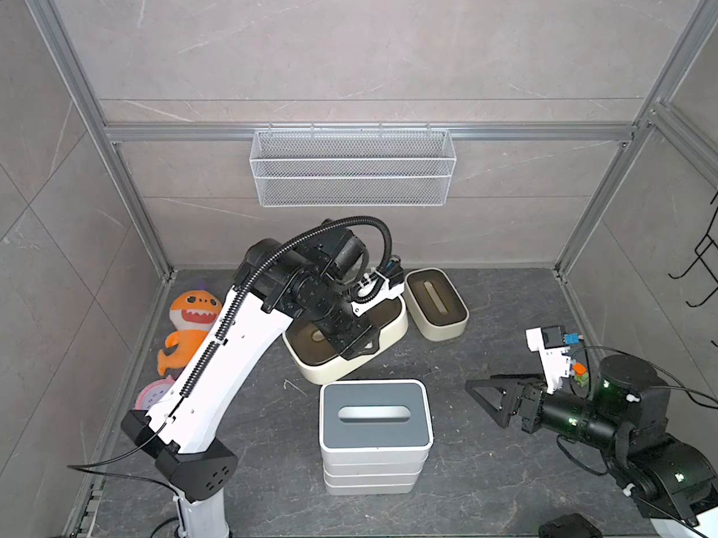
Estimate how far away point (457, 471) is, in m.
0.86
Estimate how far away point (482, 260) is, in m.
1.25
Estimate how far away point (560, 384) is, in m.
0.59
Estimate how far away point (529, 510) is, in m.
0.82
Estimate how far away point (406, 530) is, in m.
0.79
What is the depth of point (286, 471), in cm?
86.2
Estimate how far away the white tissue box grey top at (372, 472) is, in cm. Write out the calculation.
Edges: (323, 474), (421, 471)
Real size ≈ 17.5 cm
Size in pixels = sqrt((421 - 323)^2 + (474 - 471)^2) = 98 px
Focal length ≈ 420 px
Distance from the camera = focal length * real size / size in pixels = 420 * 17.5 / 98 = 75.0 cm
